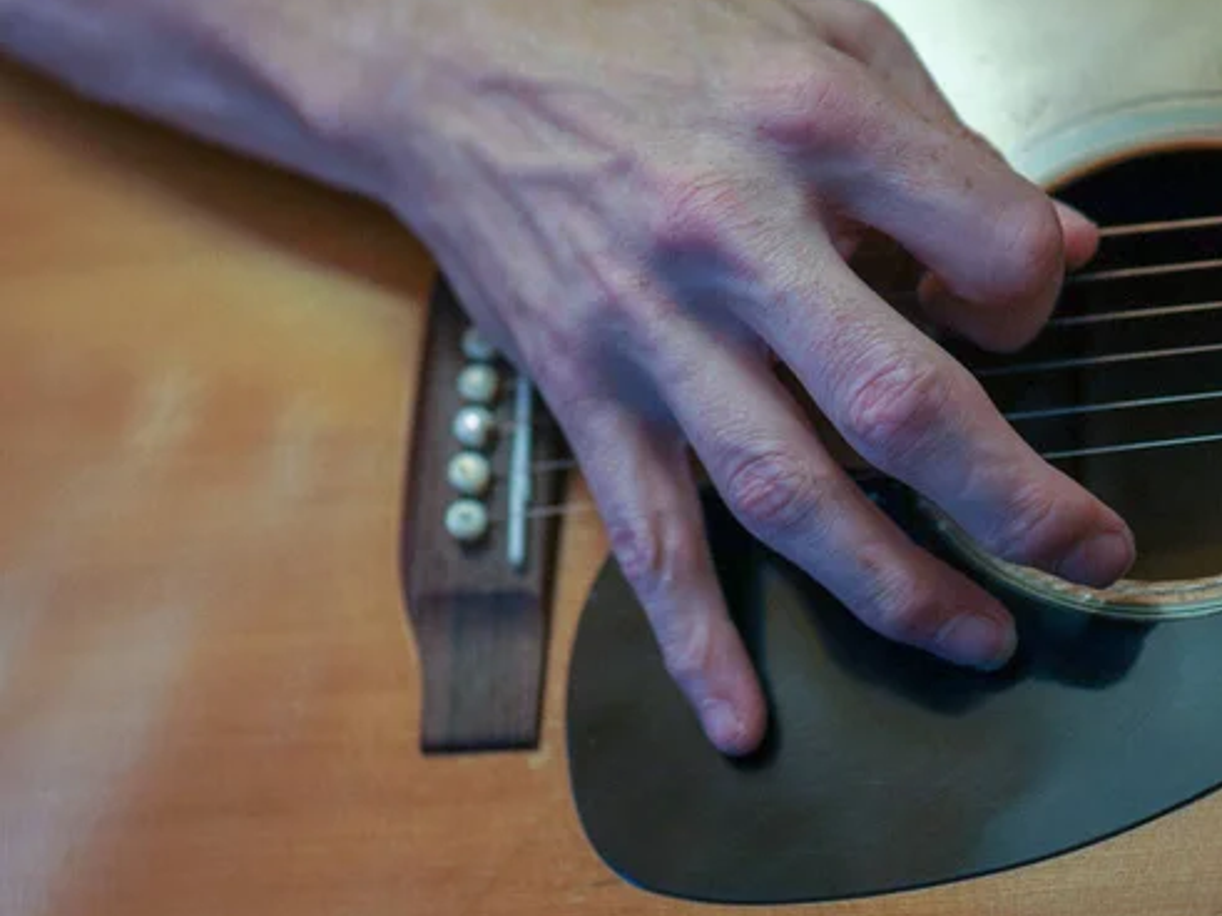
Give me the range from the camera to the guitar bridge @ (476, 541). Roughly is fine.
Roughly 50 cm from the viewpoint.
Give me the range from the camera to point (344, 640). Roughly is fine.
Roughly 50 cm from the viewpoint.
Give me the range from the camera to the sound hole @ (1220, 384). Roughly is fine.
Roughly 53 cm from the viewpoint.
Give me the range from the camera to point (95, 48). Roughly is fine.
Roughly 54 cm from the viewpoint.
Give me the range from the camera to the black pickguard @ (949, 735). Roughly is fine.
Roughly 46 cm from the viewpoint.
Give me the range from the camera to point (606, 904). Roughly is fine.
Roughly 46 cm from the viewpoint.
